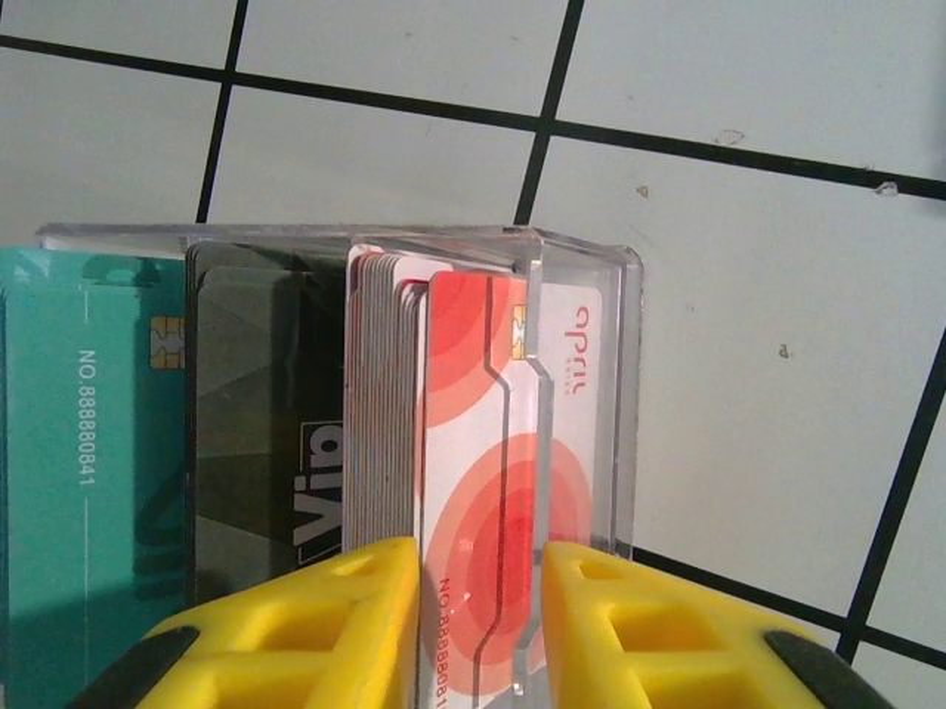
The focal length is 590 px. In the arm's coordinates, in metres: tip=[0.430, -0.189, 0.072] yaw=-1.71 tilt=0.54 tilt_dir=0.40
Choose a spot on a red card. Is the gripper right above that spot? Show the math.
Red card: pixel (473, 443)
Going straight down, the gripper lands at: (509, 533)
Offset right in the picture: about -0.006 m
Offset up in the picture: about 0.018 m
Picture right, in the arm's axes = (cos(yaw), sin(yaw)) = (cos(-1.71), sin(-1.71)) = (-0.139, -0.990)
Picture up, in the arm's axes = (-sin(yaw), cos(yaw)) = (0.990, -0.139)
Move = offset right * picture right + offset up * picture up = -0.006 * (-0.139, -0.990) + 0.018 * (0.990, -0.139) = (0.019, 0.003) m
New position = tip + move = (0.430, -0.189) + (0.019, 0.003) = (0.449, -0.186) m
Length of the move = sqrt(0.019^2 + 0.003^2) = 0.019 m
Lined up (within 0.02 m)? 0.019 < 0.02, so yes
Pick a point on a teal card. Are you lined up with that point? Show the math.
Teal card: pixel (74, 443)
Going straight down, the gripper lands at: (509, 533)
Offset right in the picture: about -0.081 m
Offset up in the picture: about 0.018 m
Picture right, in the arm's axes = (cos(yaw), sin(yaw)) = (cos(-1.71), sin(-1.71)) = (-0.139, -0.990)
Picture up, in the arm's axes = (-sin(yaw), cos(yaw)) = (0.990, -0.139)
Move = offset right * picture right + offset up * picture up = -0.081 * (-0.139, -0.990) + 0.018 * (0.990, -0.139) = (0.029, 0.078) m
New position = tip + move = (0.430, -0.189) + (0.029, 0.078) = (0.459, -0.111) m
Length of the move = sqrt(0.029^2 + 0.078^2) = 0.083 m
Lined up (within 0.02 m)? 0.083 >= 0.02, so no
